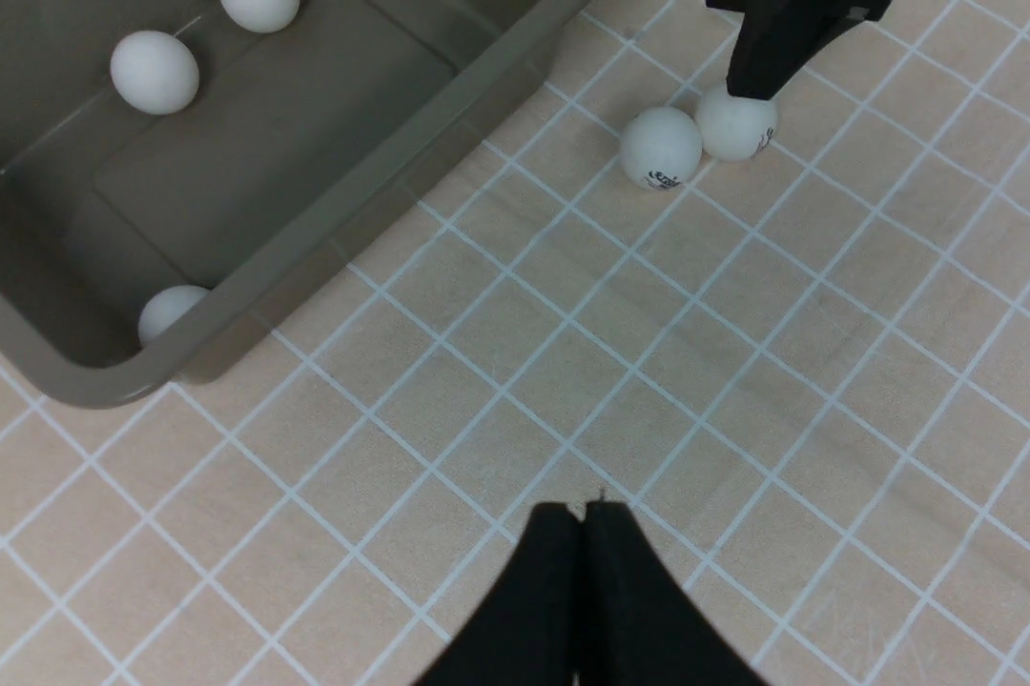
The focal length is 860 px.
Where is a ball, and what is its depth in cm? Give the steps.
Position in the image: (661, 141)
Edges: (660, 107), (660, 189)
Size in the image = 189 - 107 = 82 px
True size ≈ 3.8 cm
Distance from the camera = focal length × true size / size in the image = 860 × 3.8 / 82 = 39.9 cm
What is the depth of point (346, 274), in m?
0.41
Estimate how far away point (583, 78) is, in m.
0.45
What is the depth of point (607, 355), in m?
0.40
